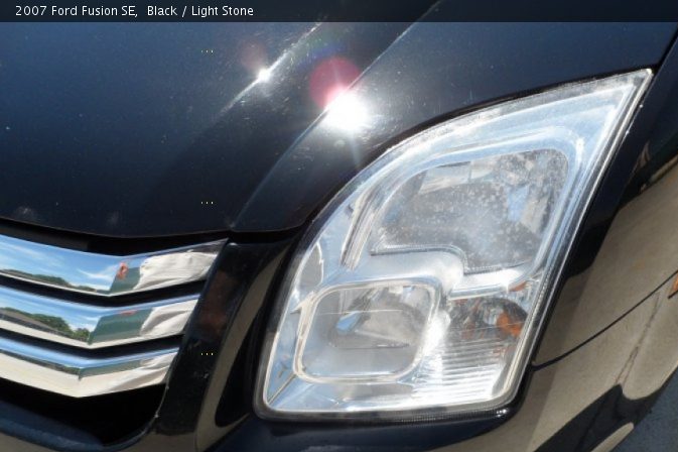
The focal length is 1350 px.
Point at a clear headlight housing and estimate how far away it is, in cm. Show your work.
Position in the image: (442, 260)
Opposite edges: (288, 415), (645, 70)
Apparent size = √((645 − 288)² + (415 − 70)²) = 496 px
Physical size ≈ 46.0 cm
Distance from the camera = focal length × physical size / apparent size = 1350 × 46.0 / 496 = 125.2 cm
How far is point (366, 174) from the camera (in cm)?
123.0
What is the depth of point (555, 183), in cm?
124.0
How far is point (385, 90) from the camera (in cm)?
124.6
